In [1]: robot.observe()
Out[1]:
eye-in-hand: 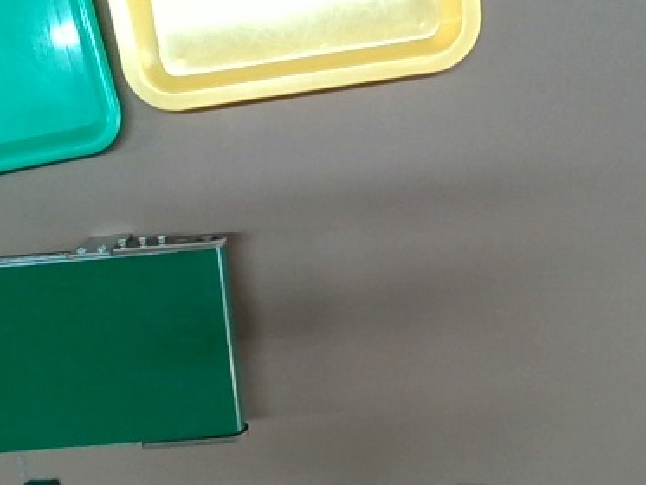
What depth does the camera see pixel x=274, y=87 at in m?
It's 0.502 m away.
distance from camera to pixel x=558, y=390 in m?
Looks like 0.590 m.
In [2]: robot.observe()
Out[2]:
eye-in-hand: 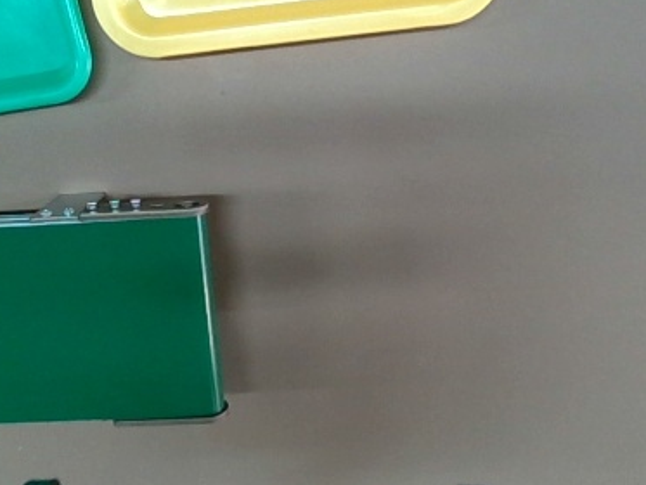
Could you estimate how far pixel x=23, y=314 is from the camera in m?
It's roughly 0.448 m from the lens.
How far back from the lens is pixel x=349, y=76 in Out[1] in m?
0.502 m.
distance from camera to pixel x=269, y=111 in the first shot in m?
Approximately 0.528 m.
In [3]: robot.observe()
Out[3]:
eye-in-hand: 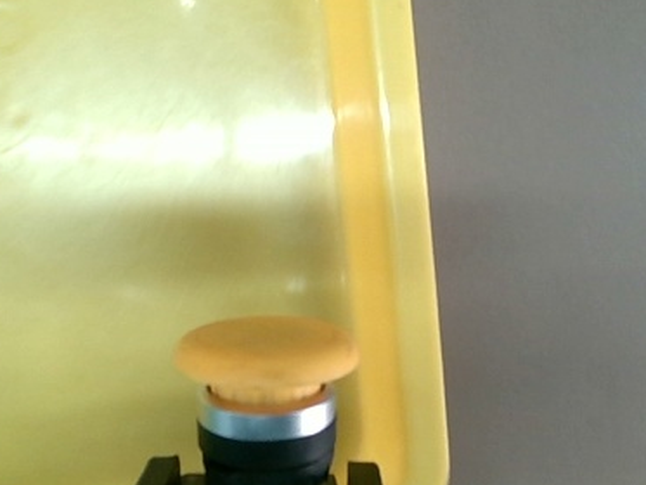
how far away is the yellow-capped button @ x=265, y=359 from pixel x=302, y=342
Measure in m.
roughly 0.012 m
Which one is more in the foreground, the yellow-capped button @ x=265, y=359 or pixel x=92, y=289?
The yellow-capped button @ x=265, y=359 is closer to the camera.
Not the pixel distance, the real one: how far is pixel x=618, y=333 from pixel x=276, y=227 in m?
It's about 0.144 m.
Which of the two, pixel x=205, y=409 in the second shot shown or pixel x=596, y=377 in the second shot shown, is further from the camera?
Pixel x=596, y=377 in the second shot shown is further away.
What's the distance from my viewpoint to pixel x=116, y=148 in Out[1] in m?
Somewhere near 0.532 m.
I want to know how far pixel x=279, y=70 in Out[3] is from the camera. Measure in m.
About 0.239 m.
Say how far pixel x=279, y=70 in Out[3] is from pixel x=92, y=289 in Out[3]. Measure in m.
Somewhere around 0.102 m.
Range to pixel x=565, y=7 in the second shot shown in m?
I'd say 0.462 m.
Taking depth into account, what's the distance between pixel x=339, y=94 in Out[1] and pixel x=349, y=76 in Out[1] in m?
Approximately 0.026 m.
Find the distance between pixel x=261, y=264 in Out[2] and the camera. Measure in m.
Roughly 0.517 m.
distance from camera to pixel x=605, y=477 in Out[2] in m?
Depth: 0.590 m.
